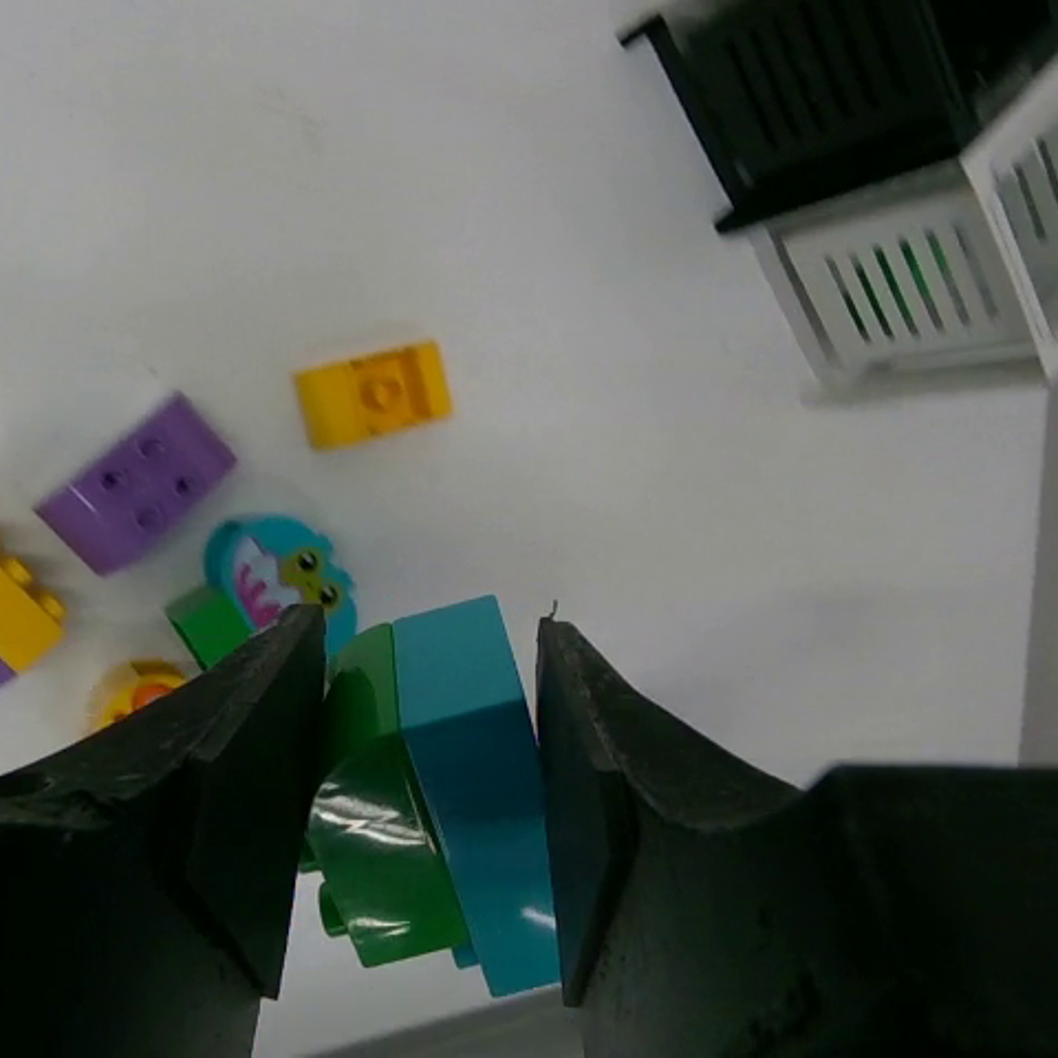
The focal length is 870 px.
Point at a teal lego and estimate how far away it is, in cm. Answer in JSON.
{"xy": [466, 721], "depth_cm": 12.8}
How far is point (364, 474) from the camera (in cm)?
35.8
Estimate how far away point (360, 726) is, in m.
0.132
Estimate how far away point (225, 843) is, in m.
0.087
